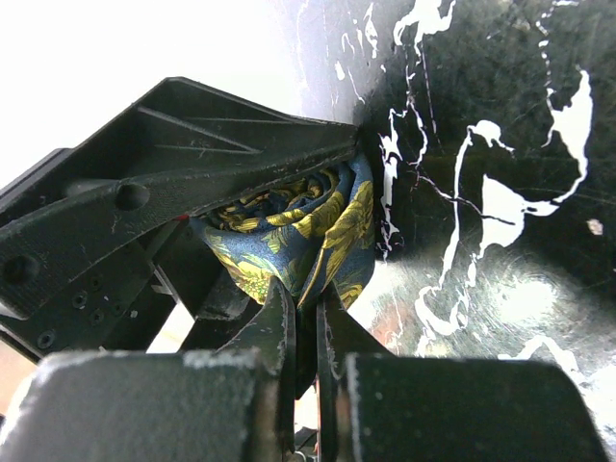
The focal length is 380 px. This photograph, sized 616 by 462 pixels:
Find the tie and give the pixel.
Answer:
[308,226]

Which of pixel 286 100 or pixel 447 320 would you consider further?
pixel 286 100

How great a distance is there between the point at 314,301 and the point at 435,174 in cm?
5.4

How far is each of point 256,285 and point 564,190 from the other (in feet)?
0.343

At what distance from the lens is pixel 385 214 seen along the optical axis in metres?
0.151

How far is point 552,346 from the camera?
0.294ft

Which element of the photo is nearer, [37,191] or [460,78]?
[460,78]

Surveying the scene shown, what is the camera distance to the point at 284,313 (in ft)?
0.340

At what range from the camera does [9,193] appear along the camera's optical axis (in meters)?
0.111

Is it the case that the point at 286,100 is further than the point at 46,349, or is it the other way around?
the point at 286,100

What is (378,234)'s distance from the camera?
0.167 m

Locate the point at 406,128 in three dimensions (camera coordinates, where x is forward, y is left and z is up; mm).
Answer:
(111, -28, 31)

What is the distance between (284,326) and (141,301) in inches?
3.80

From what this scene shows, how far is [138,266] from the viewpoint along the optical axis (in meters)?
0.145

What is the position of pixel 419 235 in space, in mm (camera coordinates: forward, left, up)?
(131, -37, 0)

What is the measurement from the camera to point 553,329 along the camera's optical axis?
87 millimetres

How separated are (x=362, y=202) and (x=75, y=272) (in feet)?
0.296

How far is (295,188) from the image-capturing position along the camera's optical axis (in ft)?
0.474
